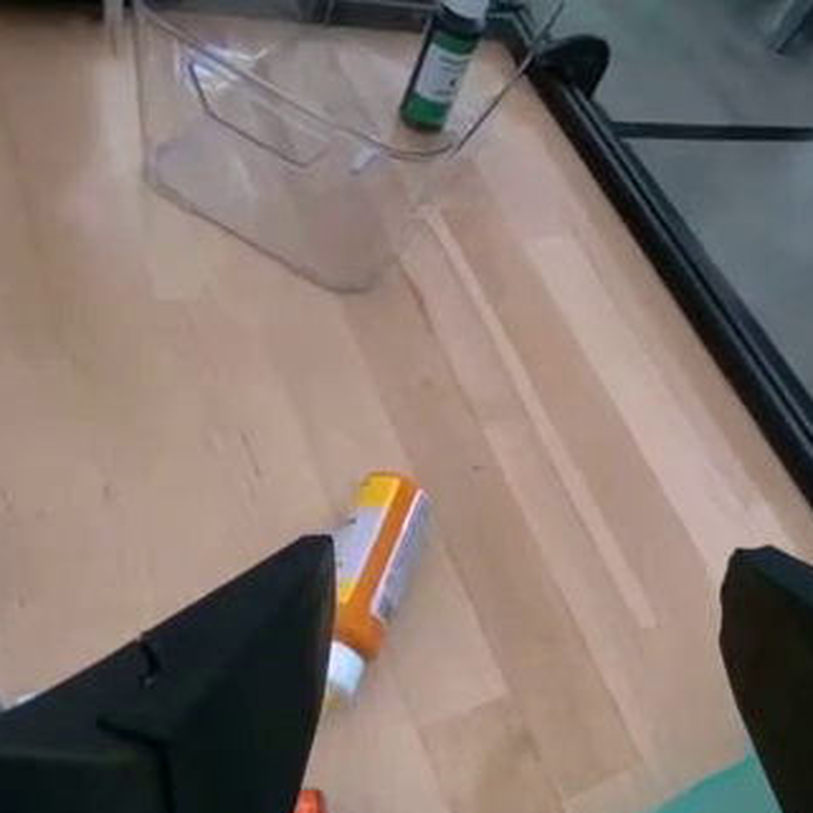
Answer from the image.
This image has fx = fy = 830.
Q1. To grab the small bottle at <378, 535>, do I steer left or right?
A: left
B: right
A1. A

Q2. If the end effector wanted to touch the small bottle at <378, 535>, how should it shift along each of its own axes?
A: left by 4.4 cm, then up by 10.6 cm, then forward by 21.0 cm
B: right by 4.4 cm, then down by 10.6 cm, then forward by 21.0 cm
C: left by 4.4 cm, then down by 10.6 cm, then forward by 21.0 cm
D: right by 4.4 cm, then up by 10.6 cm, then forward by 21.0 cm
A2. C

